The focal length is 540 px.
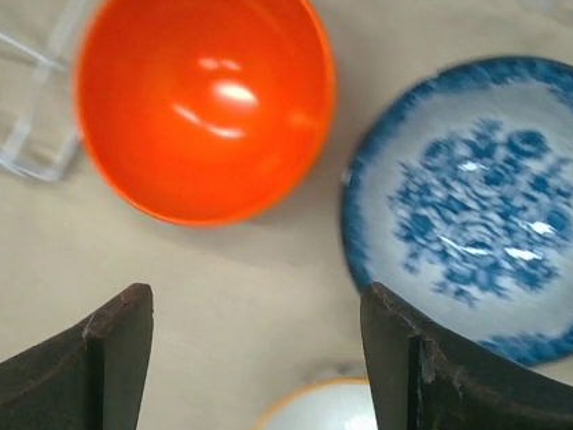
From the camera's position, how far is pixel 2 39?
0.977 feet

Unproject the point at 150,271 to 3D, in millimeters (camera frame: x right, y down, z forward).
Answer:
(-74, 31, 290)

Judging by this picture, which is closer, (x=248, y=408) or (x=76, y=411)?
(x=76, y=411)

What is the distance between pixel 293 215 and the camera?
0.275m

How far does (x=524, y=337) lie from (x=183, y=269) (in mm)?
167

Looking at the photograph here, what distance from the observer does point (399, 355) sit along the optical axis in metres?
0.109

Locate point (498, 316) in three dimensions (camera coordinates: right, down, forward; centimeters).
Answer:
(9.1, 4.4, 23.4)

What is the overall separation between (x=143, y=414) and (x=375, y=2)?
0.249 m

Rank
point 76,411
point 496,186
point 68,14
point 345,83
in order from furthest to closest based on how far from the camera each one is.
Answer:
1. point 68,14
2. point 345,83
3. point 496,186
4. point 76,411

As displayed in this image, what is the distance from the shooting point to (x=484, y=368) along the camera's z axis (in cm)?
8.6

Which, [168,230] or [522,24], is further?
[168,230]

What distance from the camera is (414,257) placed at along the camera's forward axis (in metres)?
0.247

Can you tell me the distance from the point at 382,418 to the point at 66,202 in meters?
0.233

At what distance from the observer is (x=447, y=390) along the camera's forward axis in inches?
3.21

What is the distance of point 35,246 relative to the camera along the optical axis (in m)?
0.302

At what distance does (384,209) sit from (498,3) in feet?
0.357

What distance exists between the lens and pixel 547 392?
7.6cm

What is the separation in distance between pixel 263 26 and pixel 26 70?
149 millimetres

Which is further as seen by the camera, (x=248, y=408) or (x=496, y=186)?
(x=248, y=408)

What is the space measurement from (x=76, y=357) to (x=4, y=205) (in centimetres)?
25.1

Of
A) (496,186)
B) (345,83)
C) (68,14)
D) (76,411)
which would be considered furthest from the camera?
(68,14)

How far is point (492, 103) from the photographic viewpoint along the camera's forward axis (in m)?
0.226

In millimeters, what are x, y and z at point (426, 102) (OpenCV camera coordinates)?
(54, -44, 215)
